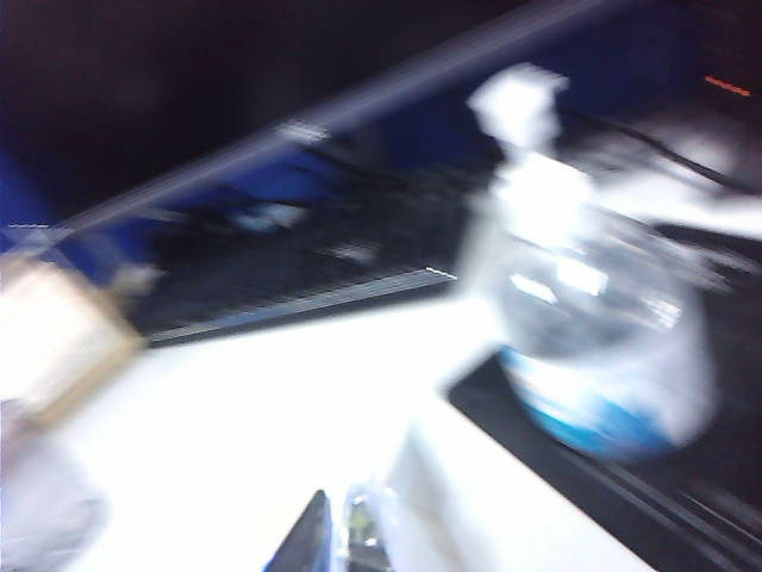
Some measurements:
- The white ceramic cup seen at [43, 507] — how far ahead of the fingertips along the approach axis?
- 20.1cm
- For the hand to aim right at the white ceramic cup seen at [43, 507], up or down according to its camera?
- Down
- Does the end effector need a leftward or rightward shift to align with the white ceramic cup seen at [43, 507]?
- Left
